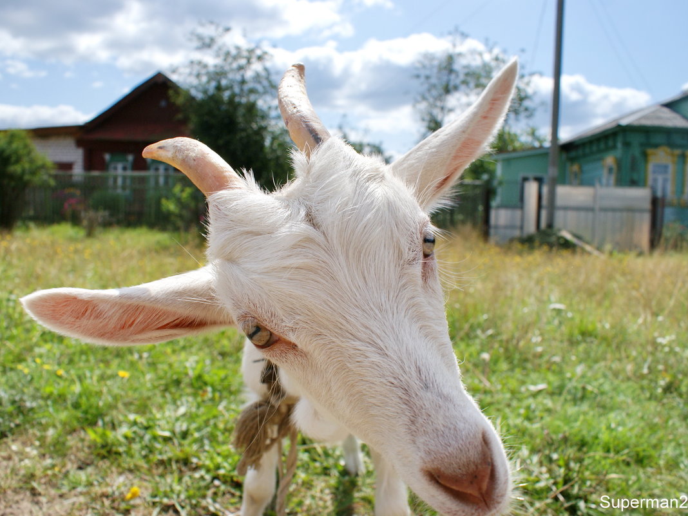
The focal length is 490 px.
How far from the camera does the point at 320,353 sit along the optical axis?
146 centimetres

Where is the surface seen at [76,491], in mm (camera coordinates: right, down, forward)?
(-1537, 1339, 2795)

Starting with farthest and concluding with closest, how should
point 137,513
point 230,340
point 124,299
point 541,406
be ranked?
point 230,340 > point 541,406 > point 137,513 > point 124,299

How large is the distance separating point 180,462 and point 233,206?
7.05ft

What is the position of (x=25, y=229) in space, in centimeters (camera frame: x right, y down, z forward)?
(-910, -83, 1388)

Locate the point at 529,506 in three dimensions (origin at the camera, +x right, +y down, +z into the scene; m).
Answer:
(0.97, 1.30, 2.59)

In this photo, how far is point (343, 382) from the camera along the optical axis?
4.73 feet

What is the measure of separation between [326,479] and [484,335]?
221cm

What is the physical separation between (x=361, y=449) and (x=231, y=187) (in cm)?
233

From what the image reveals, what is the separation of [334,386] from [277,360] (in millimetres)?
230

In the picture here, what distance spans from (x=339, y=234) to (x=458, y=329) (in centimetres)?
362

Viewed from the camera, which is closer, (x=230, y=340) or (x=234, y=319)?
(x=234, y=319)

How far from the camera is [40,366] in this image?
3.81 meters

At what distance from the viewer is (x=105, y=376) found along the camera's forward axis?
3.89 metres

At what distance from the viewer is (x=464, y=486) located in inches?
48.5

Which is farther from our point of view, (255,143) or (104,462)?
(255,143)

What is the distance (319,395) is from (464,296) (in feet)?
12.8

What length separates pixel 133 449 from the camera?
10.1 feet

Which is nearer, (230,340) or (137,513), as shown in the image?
(137,513)

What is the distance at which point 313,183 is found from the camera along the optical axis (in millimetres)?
1640

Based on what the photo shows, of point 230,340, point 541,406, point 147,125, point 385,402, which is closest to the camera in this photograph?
point 385,402

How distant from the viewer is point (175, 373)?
3.97m

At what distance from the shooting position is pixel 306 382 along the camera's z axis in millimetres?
1576
